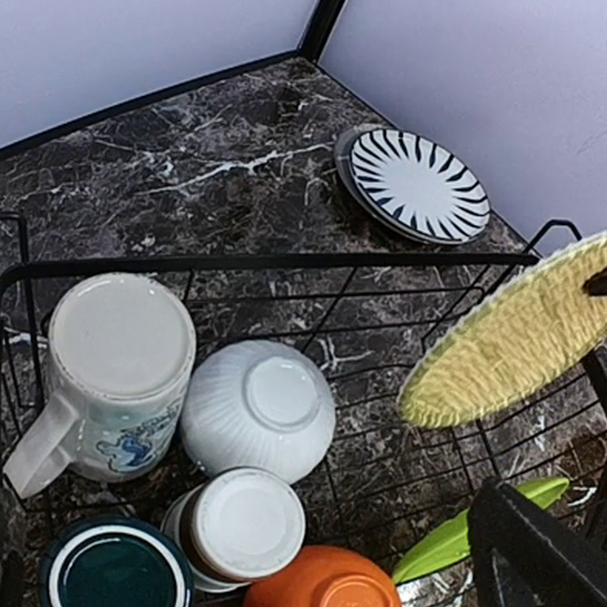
1. Were the woven yellow plate @ (535, 329) exchanged with an item placed at the very middle of the picture, in which direction, right or left, would the item be carried?
right
2. Of the gripper's left or right sides in the wrist camera view, which one has the patterned mug?
left
3. Sweeping your eyes across from the left edge, would the patterned mug be seen after or before the midpoint?
before
